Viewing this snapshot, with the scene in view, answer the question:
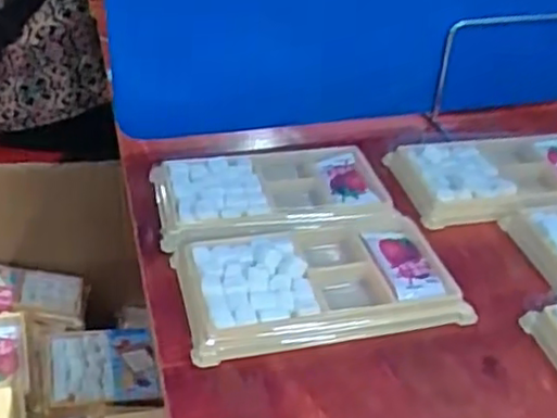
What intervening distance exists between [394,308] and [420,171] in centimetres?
13.7

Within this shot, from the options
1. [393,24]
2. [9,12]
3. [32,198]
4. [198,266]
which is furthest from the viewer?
[9,12]

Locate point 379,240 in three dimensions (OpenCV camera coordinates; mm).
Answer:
(56, 17, 403)

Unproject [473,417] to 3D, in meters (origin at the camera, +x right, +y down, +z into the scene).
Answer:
(0.083, 0.089, 0.315)

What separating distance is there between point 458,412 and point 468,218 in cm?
14.7

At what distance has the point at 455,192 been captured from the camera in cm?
43.8

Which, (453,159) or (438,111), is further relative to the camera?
(438,111)

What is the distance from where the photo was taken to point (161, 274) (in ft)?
1.272

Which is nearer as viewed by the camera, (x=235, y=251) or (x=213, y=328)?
(x=213, y=328)

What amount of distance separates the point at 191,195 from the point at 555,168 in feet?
0.773

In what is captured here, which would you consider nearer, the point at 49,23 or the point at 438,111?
the point at 438,111

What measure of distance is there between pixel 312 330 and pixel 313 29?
0.559 ft

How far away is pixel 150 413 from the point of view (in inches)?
24.40

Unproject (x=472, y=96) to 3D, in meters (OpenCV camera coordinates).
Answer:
(0.146, -0.085, 0.548)

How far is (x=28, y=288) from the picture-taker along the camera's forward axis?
2.273 feet

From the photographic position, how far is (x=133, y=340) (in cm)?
65.4

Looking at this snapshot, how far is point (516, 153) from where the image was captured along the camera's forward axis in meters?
0.489

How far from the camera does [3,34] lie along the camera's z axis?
0.822 m

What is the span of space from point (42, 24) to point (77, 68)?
0.062 meters

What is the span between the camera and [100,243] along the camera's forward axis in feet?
2.366

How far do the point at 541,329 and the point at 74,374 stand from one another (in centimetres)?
41.5

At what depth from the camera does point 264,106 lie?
0.489 metres

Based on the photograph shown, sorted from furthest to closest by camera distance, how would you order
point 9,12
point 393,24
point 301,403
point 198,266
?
point 9,12
point 393,24
point 198,266
point 301,403
